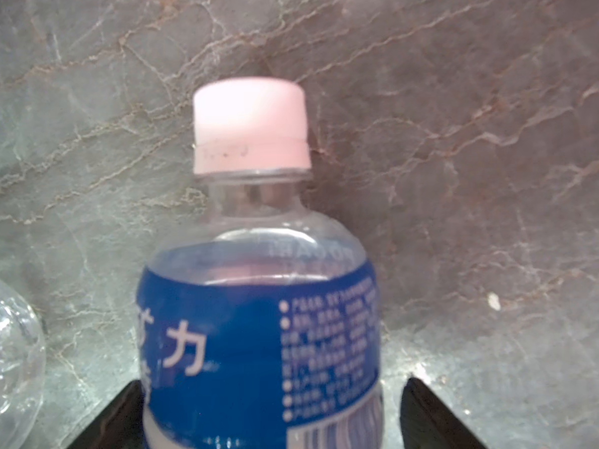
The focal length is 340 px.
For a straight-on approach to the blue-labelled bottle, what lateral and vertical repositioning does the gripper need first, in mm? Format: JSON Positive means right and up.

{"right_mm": -2, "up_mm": 38}

